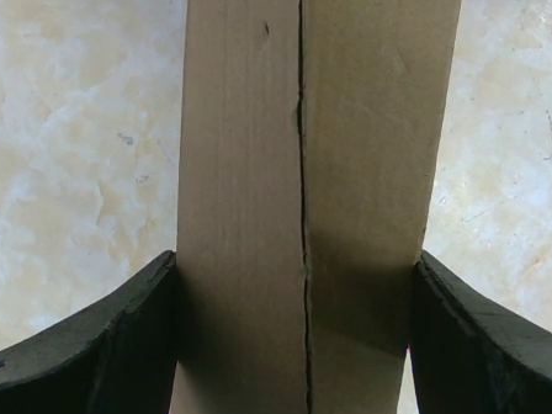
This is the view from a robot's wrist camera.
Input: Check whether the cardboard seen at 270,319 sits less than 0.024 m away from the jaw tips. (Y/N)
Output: N
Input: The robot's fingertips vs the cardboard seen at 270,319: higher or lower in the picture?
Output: higher
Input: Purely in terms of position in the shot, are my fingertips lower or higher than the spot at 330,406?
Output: higher
